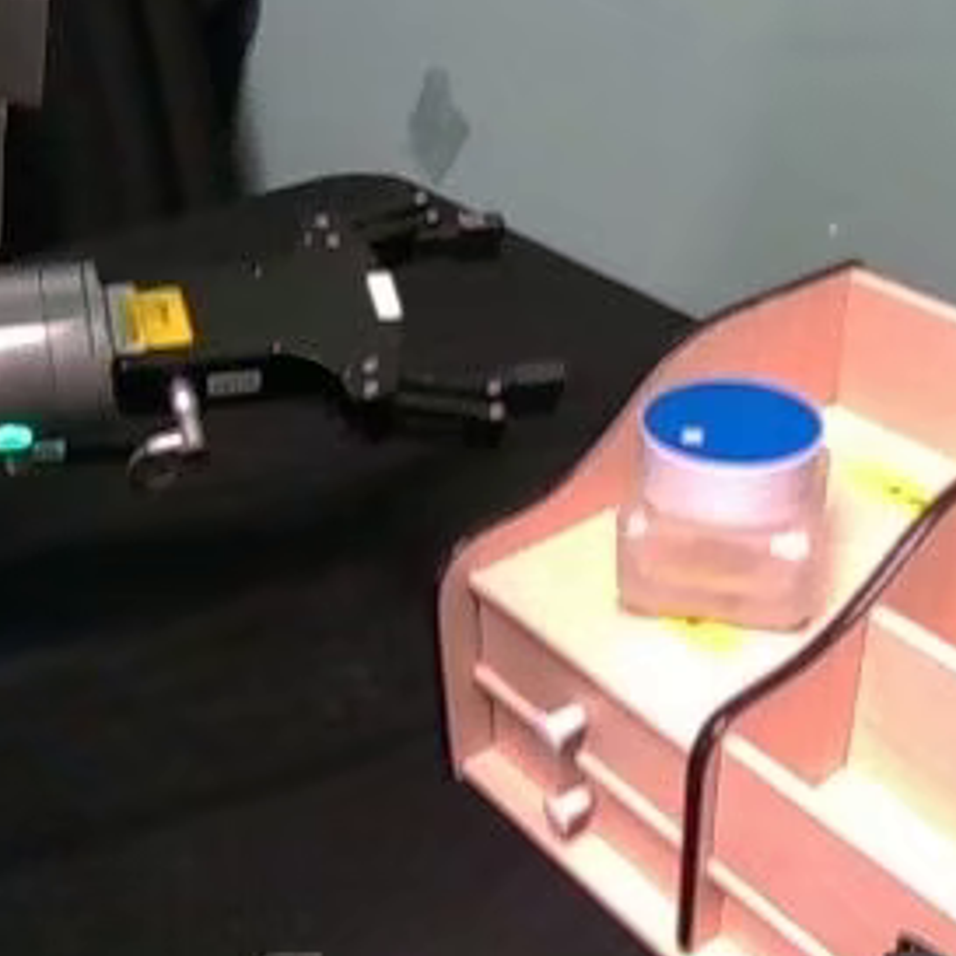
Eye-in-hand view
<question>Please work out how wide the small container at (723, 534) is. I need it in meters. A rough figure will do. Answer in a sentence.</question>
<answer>A gripper closing on the small container at (723, 534) needs an opening of about 0.06 m.</answer>
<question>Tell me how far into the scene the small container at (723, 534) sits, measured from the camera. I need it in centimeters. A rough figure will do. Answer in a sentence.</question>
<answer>Along the camera's viewing axis, the small container at (723, 534) is 39 cm out.</answer>
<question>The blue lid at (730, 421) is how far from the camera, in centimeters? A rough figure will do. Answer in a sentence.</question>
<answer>From where the picture was taken, the blue lid at (730, 421) is about 40 cm away.</answer>
